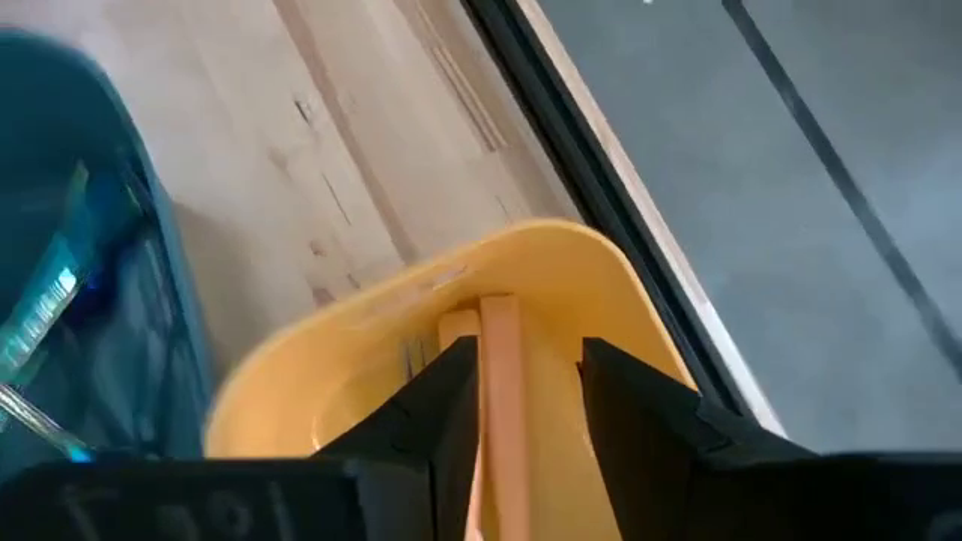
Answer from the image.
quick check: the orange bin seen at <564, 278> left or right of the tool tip Right for the orange bin seen at <564, 278>.
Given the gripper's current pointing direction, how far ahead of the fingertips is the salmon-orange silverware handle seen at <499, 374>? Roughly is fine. That'd be 9 centimeters.
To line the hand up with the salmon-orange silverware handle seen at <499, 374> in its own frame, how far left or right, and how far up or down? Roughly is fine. The gripper should go 1 centimeter to the left and 6 centimeters down.
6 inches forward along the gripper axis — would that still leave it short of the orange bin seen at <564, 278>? No
